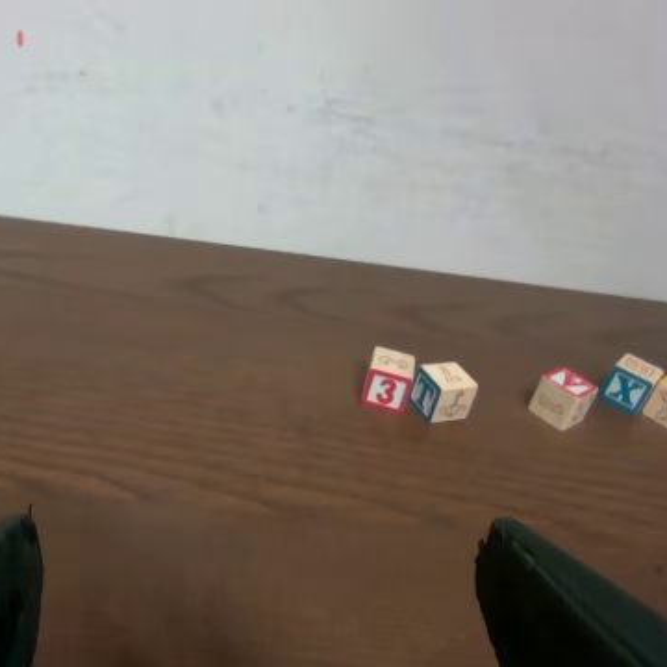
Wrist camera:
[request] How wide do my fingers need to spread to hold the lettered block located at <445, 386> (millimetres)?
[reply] The width across the lettered block located at <445, 386> works out to 41 millimetres.
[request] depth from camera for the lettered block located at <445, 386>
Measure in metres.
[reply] The z-distance from the camera to the lettered block located at <445, 386> is 0.394 metres.
